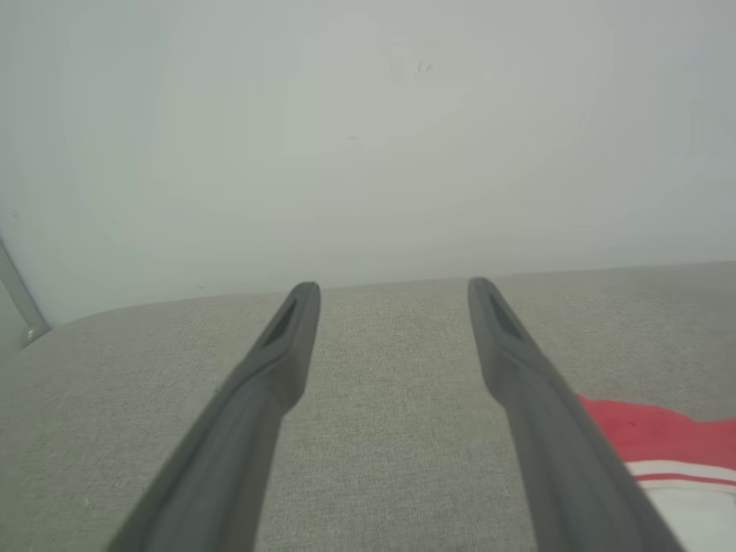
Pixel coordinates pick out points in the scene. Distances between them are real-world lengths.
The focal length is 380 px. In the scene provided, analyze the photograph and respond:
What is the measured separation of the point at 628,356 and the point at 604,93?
16.61 inches

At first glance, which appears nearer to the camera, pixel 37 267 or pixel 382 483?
pixel 382 483

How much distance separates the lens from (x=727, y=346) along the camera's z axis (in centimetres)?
30.5

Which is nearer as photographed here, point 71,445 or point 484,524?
point 484,524

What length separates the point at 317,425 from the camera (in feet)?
0.933

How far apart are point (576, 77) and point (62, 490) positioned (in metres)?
0.704

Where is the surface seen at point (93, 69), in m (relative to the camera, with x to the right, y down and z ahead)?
(-0.364, -0.275, 0.519)

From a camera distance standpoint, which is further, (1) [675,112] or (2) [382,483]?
(1) [675,112]

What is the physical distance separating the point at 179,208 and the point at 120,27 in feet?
0.804

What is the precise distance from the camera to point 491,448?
0.250 metres

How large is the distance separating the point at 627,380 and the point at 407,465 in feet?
0.627

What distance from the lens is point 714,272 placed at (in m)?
0.433

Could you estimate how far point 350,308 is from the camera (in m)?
0.433

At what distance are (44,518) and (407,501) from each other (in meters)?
0.222

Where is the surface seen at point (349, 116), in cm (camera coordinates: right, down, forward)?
(-2.7, -23.0, 54.1)

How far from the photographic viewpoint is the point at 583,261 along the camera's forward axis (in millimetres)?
645

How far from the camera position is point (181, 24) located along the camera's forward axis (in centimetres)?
49.2

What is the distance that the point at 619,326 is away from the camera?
34.9cm

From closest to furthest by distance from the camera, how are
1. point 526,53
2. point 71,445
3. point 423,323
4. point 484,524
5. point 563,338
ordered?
point 484,524 < point 71,445 < point 563,338 < point 423,323 < point 526,53

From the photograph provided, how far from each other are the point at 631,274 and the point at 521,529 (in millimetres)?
382

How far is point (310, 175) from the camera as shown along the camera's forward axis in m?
0.582

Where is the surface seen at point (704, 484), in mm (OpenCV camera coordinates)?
(194, 122, 194)

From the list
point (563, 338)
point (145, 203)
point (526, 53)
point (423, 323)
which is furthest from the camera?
point (145, 203)
